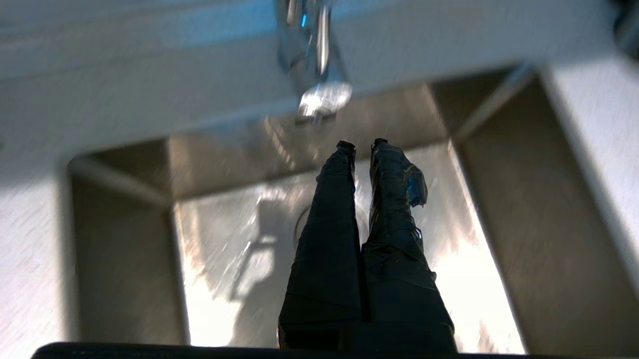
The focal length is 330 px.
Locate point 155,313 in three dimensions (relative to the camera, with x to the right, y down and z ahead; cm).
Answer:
(-19.4, 15.4, 39.1)

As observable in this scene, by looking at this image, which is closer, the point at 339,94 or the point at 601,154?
the point at 339,94

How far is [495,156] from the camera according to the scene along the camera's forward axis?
447 millimetres

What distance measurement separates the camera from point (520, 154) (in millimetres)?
404

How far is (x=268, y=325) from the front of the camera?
453 millimetres

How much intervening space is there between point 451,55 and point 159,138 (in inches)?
11.96

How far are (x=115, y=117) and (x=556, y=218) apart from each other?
477mm

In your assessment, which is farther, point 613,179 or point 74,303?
point 613,179

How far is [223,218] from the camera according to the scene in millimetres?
479

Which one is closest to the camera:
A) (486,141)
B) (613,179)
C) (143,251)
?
(613,179)

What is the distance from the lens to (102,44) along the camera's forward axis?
29.1 cm

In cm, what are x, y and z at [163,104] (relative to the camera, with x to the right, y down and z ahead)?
(-14.6, -7.6, 31.1)

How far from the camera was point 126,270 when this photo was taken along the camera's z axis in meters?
0.357

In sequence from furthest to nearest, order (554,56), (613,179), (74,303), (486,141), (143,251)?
(486,141) → (143,251) → (554,56) → (613,179) → (74,303)

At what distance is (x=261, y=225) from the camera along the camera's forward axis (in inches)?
19.01

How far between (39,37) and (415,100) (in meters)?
0.356

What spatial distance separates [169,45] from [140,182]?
0.535ft

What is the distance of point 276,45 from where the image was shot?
32.9 centimetres

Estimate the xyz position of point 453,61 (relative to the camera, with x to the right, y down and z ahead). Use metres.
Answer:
(0.140, -0.129, 0.341)

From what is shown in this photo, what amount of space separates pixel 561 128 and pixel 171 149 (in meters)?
0.406

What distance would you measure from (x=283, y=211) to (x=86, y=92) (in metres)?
0.277

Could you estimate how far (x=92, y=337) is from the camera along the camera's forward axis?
0.953ft

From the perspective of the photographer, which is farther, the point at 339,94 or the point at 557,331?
the point at 557,331
